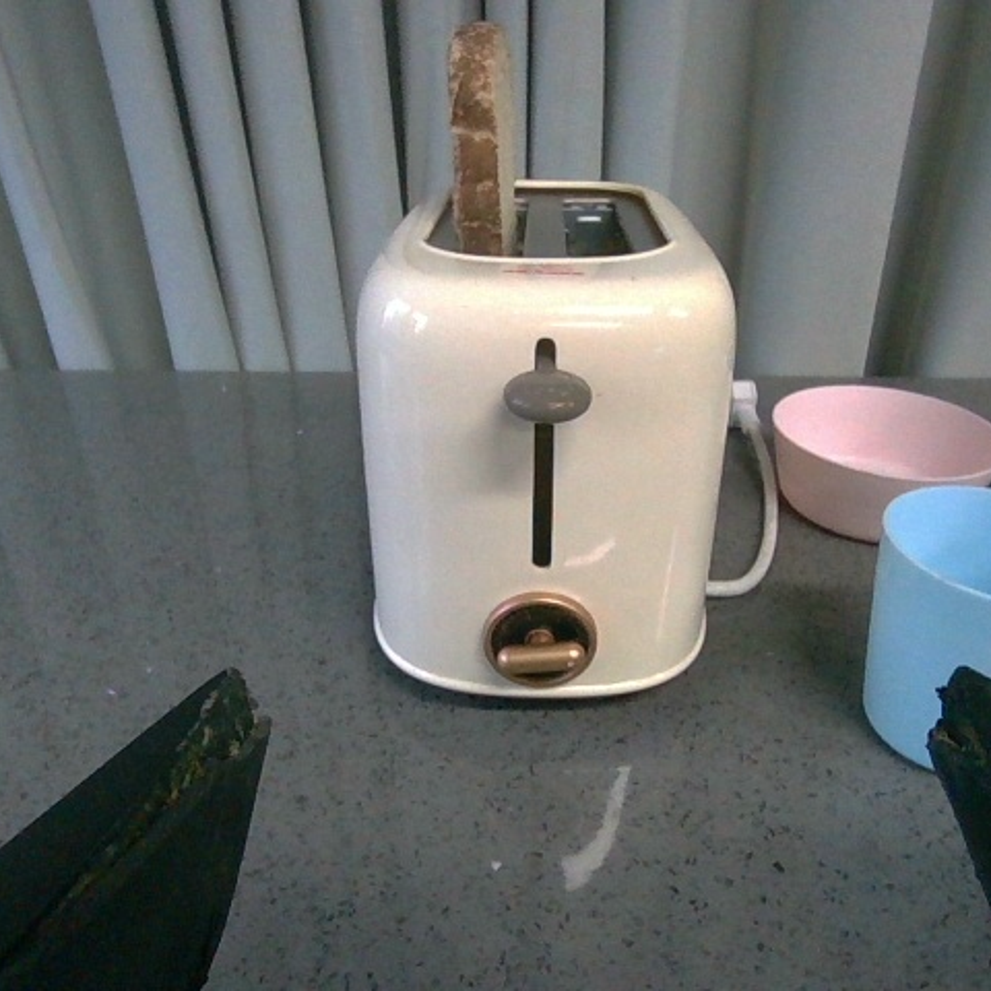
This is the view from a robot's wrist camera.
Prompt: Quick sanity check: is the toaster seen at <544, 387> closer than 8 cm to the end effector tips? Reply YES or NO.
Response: NO

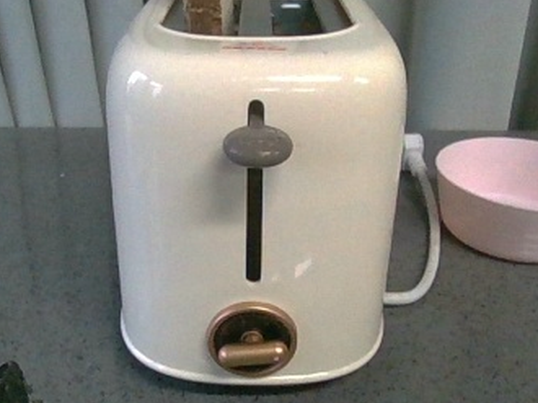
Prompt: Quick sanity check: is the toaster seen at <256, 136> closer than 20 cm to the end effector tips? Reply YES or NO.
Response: YES

